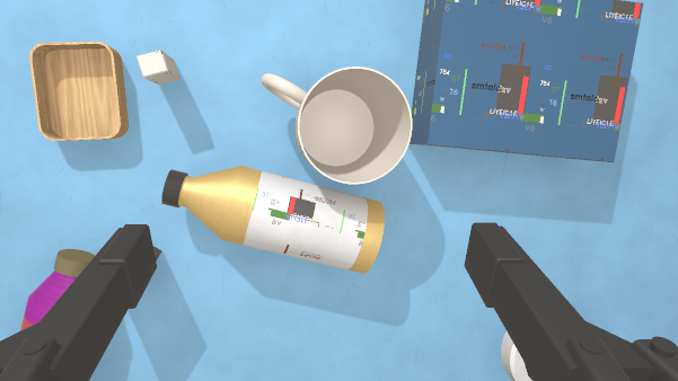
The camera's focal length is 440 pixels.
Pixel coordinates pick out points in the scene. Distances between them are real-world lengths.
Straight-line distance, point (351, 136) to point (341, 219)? 91mm
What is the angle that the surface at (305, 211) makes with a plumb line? 67°
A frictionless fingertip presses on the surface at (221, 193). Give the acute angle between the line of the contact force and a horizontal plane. 55°
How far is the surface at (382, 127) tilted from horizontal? 84°
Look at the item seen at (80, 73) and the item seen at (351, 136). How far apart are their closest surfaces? 121mm
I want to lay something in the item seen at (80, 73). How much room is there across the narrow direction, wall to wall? 62mm
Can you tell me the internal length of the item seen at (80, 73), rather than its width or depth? 74mm
